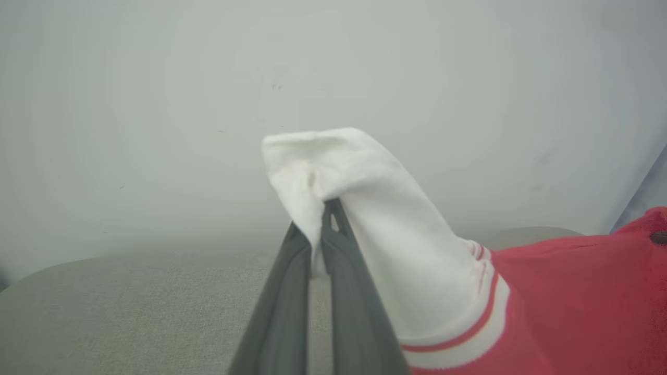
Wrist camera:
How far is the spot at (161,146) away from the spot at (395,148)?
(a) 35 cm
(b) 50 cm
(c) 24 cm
b
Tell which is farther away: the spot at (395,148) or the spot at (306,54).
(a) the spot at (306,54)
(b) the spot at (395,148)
b
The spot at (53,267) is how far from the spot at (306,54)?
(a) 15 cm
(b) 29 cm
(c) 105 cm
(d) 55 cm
d
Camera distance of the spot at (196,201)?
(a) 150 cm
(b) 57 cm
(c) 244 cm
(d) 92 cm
b
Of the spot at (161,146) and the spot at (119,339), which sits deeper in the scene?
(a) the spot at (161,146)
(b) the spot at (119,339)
a
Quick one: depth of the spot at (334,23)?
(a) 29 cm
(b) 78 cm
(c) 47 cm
c
